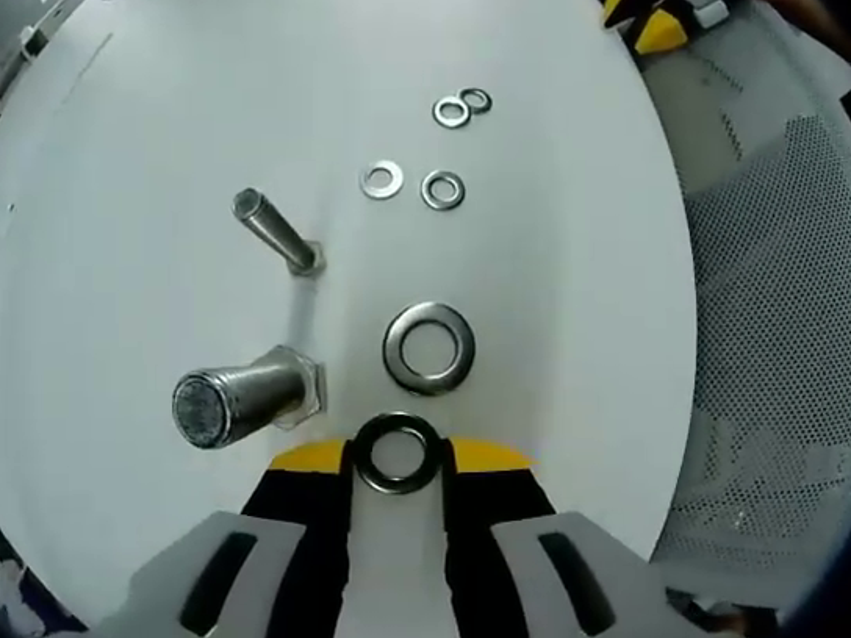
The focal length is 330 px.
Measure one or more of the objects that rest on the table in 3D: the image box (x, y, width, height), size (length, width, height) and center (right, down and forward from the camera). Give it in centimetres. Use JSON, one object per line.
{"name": "large silver bolt", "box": [172, 346, 153, 103], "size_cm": [2.5, 2.4, 7.1], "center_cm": [-4.8, 2.4, 9.3]}
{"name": "large silver bolt", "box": [233, 188, 92, 89], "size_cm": [1.3, 0.9, 6.4], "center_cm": [-4.6, -2.5, 10.1]}

